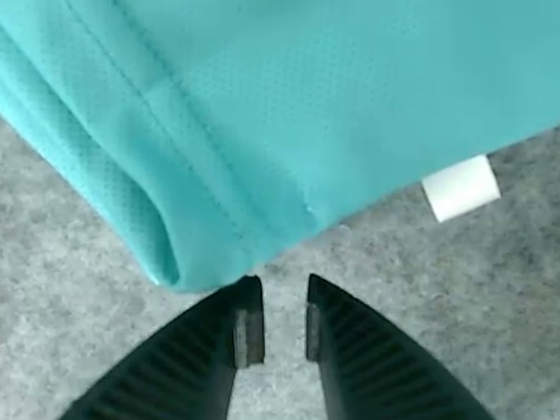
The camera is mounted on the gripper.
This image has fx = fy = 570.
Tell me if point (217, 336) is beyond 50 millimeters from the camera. yes
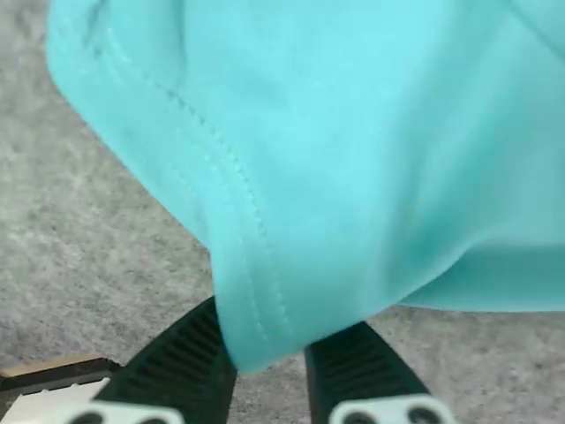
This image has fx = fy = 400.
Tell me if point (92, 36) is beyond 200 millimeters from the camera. no
